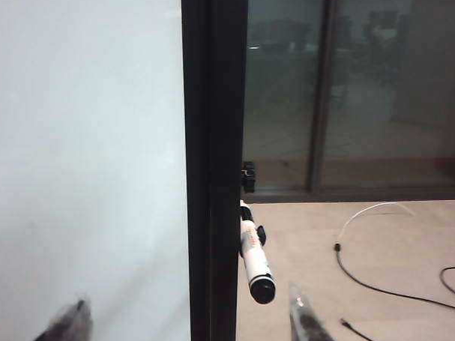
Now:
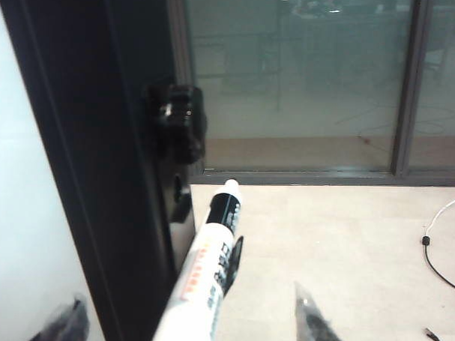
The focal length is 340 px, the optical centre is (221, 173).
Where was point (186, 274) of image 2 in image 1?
[247, 239]
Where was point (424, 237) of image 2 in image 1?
[336, 244]
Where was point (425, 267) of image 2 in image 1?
[338, 269]
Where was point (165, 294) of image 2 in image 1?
[238, 249]
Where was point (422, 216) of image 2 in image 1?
[333, 227]
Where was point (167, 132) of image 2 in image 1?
[247, 180]
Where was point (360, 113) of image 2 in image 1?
[280, 140]
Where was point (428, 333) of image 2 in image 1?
[343, 322]
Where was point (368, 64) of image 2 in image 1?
[285, 99]
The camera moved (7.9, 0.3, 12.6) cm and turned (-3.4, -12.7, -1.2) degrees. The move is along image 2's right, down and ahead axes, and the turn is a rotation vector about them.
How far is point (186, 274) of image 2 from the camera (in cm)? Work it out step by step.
Same point in image 1: (247, 239)
Lens distortion: small
Corrected for the turn = (247, 239) rotated by (3.4, 12.7, 1.2) degrees = (324, 222)
Parallax in x = 324 − 186 = 138 px
Pixels from centre = 324 − 221 = 103 px
Depth = (focal length × move right − pixels from centre × move ahead) / parallax = (340 × 7.9 − 103 × 12.6) / 138 = (2686 − 1297.8) / 138 = 1388.2 / 138 = 10.1 cm
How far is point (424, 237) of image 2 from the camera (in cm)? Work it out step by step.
Same point in image 1: (336, 244)
Lens distortion: small
Corrected for the turn = (336, 244) rotated by (3.4, 12.7, 1.2) degrees = (425, 233)
Parallax in y = 233 − 237 = -4 px, too small to triangulate
Depth by eye ≈ 137.9 cm
